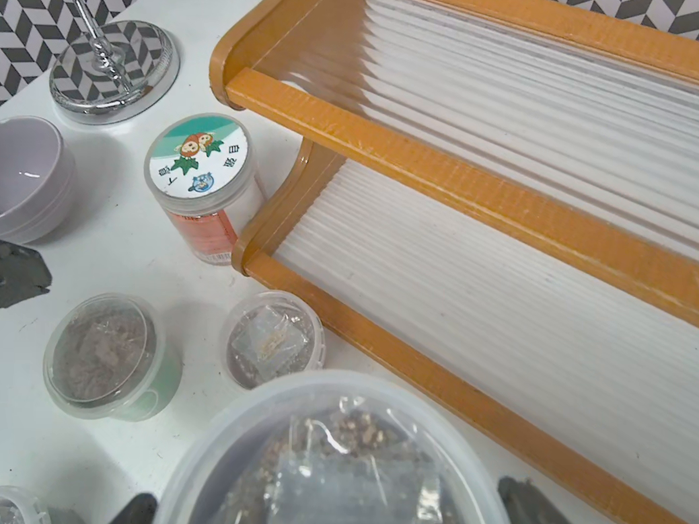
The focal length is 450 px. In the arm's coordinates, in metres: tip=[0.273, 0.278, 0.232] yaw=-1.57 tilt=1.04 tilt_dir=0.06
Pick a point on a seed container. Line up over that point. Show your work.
Seed container: pixel (333, 512)
Where the gripper would land: (320, 505)
Offset right in the picture: about 0.003 m
Offset up in the picture: about -0.002 m
Picture right, in the arm's axes = (cos(yaw), sin(yaw)) = (cos(-1.57), sin(-1.57)) = (0.001, -1.000)
Picture up, in the arm's axes = (-sin(yaw), cos(yaw)) = (1.000, 0.001)
Move = offset right * picture right + offset up * picture up = 0.003 * (0.001, -1.000) + (-0.002) * (1.000, 0.001) = (-0.002, -0.003) m
New position = tip + move = (0.273, 0.278) + (-0.002, -0.003) = (0.271, 0.275) m
Length of the move = sqrt((-0.002)^2 + (-0.003)^2) = 0.004 m
Lined up already (within 0.02 m)? 0.004 < 0.02, so yes
